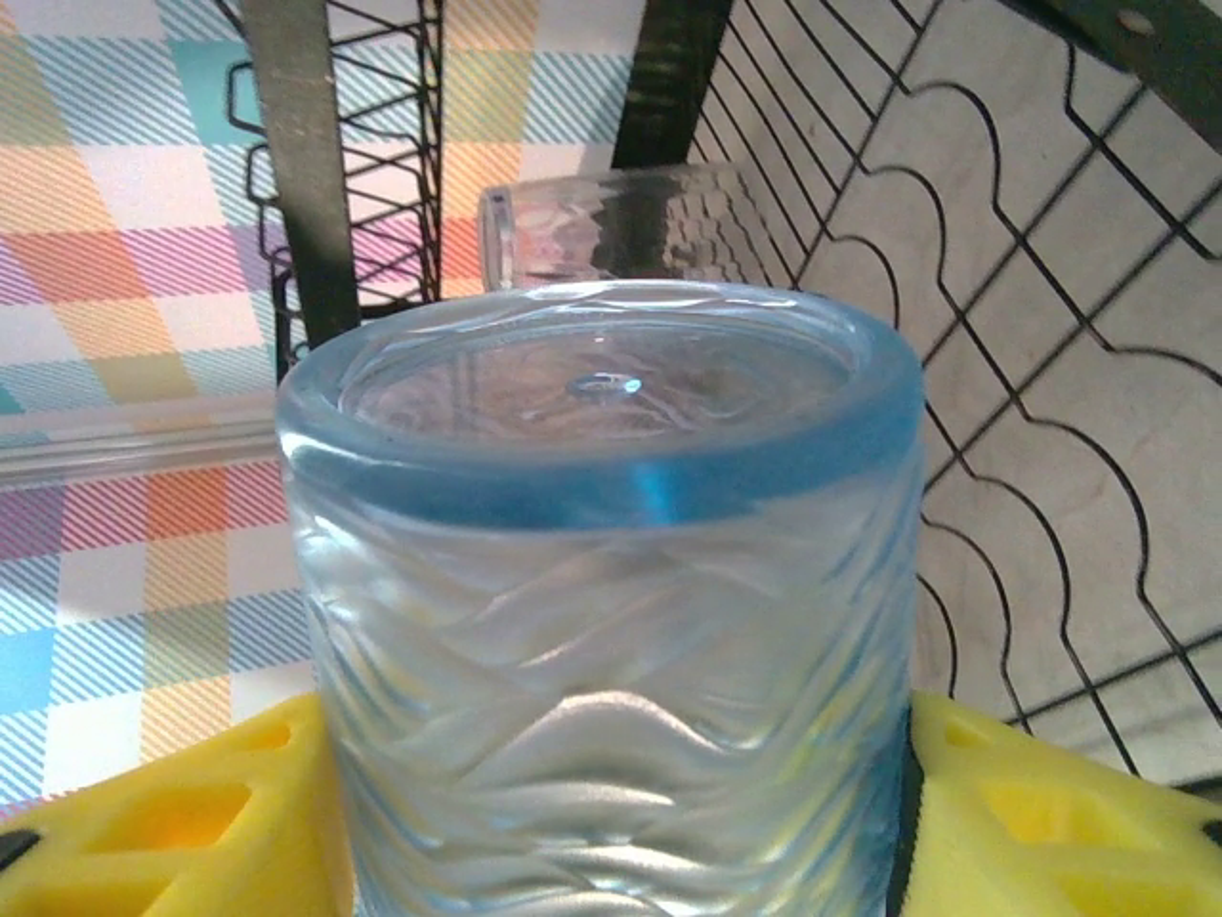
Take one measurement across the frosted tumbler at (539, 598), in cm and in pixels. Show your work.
Actual size ≈ 5.6 cm
Edge pixels: (306, 598), (913, 598)
Size in pixels = 913 - 306 = 607 px
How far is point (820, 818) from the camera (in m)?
0.068
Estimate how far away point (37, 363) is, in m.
0.767
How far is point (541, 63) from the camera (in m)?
0.603
